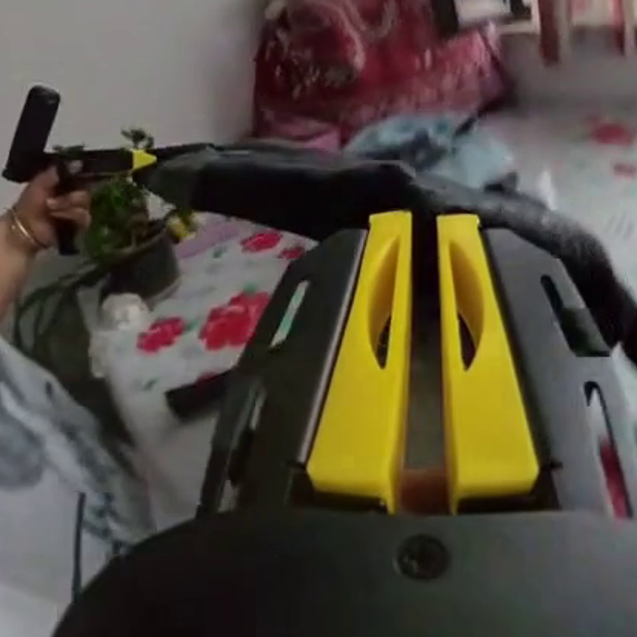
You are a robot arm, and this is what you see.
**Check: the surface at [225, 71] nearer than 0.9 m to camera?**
No.

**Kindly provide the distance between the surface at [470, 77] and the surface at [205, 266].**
Looks like 1.58 m.

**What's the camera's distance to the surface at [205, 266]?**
About 1.54 m from the camera.

